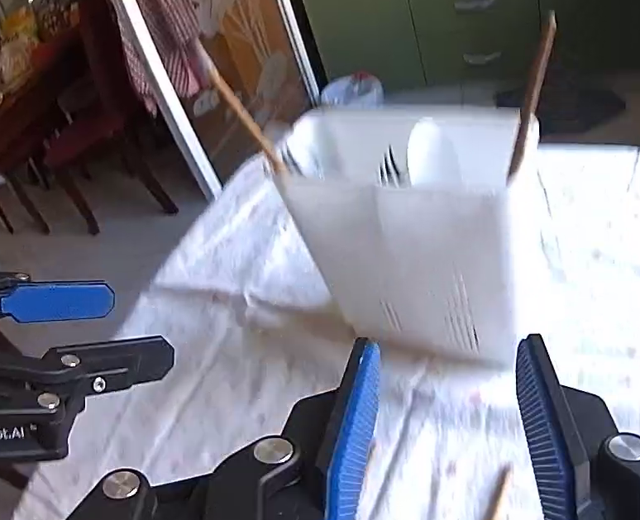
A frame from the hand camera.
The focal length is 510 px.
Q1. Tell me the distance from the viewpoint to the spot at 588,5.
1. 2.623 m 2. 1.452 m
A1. 2

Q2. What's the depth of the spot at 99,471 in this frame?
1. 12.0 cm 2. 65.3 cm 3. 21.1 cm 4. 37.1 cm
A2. 4

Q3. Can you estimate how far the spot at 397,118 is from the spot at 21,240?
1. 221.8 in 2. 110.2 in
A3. 2

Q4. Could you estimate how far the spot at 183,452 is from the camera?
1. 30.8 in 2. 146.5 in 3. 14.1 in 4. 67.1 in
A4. 3

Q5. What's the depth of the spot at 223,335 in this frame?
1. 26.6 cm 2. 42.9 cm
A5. 2

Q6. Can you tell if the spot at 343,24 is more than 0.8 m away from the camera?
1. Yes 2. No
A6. 1

